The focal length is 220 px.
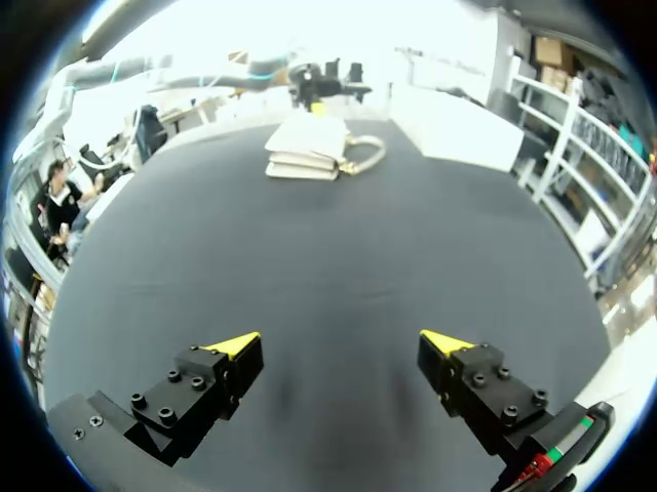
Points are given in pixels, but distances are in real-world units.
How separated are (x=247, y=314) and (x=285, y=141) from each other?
29.7 cm

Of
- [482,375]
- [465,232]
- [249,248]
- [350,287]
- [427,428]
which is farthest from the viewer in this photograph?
[465,232]

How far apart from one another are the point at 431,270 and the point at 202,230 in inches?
13.27

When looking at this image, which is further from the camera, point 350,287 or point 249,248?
point 249,248

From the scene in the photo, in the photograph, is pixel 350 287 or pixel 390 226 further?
pixel 390 226

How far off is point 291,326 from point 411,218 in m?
0.23

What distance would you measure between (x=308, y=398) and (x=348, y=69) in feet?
7.25

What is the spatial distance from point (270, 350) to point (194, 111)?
285.1cm

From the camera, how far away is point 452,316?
21.5 centimetres

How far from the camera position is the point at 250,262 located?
0.26 metres

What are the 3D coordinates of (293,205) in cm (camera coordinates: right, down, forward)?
(-7.2, -7.8, 32.8)

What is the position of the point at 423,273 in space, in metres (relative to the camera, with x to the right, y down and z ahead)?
(0.102, 0.022, 0.252)

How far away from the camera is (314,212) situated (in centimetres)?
31.7

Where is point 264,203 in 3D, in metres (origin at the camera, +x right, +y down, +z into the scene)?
(-0.122, -0.084, 0.332)

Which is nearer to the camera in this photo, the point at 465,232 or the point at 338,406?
the point at 338,406

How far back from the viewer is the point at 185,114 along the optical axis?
65.18 inches

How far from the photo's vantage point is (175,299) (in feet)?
0.71

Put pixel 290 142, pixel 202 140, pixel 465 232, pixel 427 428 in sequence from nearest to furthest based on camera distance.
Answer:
pixel 427 428 → pixel 465 232 → pixel 290 142 → pixel 202 140

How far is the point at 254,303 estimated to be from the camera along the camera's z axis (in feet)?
0.73

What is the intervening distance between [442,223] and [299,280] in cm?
23.2

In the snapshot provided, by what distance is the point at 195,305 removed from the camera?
21.3 cm

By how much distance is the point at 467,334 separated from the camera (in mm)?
200

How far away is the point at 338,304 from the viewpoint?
225 mm
